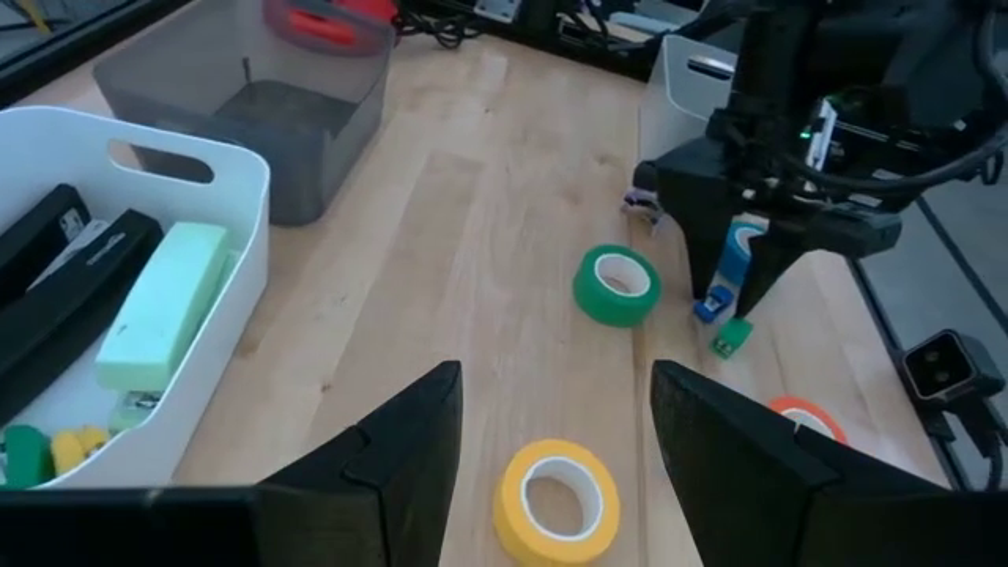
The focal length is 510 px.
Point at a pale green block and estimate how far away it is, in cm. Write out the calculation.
Location: (174, 293)
Edge pixels: (132, 290), (198, 326)
Span in the image = √((198 - 132)² + (326 - 290)²) = 75 px
Actual span ≈ 3.4 cm
Distance = focal length × actual span / span in the image = 510 × 3.4 / 75 = 23.1 cm
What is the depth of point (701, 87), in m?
0.607
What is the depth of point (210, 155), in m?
0.285
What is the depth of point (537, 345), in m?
0.344
